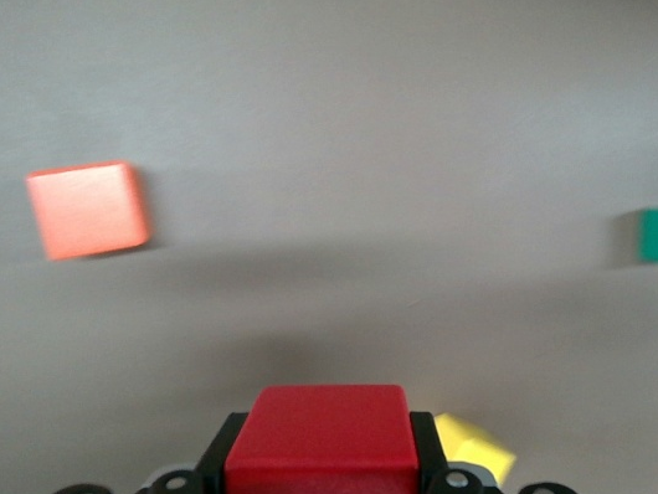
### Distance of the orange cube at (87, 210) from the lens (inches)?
10.8

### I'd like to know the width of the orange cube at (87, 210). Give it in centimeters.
7.1

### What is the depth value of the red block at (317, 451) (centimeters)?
11.7

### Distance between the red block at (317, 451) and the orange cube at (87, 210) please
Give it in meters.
0.225

